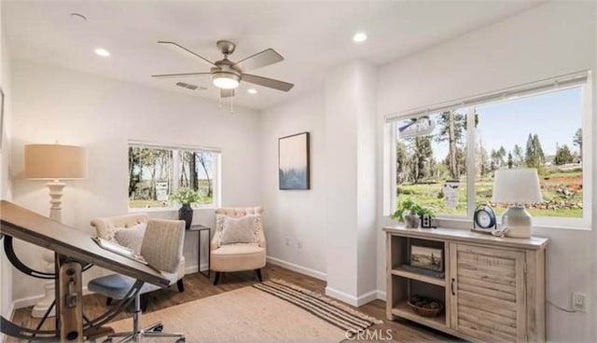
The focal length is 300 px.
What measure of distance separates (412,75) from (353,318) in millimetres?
2550

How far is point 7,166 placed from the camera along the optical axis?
286 centimetres

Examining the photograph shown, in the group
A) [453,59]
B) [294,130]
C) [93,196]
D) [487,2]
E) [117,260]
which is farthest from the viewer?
[294,130]

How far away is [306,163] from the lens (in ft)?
14.7

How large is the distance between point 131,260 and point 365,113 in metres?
2.61

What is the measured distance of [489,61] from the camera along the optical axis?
2.67 metres

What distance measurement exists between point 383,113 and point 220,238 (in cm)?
272

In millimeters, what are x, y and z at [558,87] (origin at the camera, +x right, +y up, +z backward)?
(2005, 651, -2340)

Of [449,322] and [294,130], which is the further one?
[294,130]

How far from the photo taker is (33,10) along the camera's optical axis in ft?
7.79

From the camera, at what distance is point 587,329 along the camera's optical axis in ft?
7.07

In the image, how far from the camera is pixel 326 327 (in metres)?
2.77

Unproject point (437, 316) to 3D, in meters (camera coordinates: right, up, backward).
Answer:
(1.24, -1.30, -2.71)

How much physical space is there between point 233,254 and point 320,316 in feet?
4.68

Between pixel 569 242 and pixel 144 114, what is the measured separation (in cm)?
471

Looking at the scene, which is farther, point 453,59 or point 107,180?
point 107,180

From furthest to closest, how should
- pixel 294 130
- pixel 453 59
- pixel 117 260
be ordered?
1. pixel 294 130
2. pixel 453 59
3. pixel 117 260

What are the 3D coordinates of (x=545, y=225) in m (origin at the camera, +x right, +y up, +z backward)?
(1.96, -0.43, -2.41)

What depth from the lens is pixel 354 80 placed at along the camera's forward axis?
3.32 metres

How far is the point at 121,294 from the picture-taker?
8.15ft

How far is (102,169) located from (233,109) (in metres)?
2.15

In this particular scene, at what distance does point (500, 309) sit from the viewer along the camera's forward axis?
7.45 feet
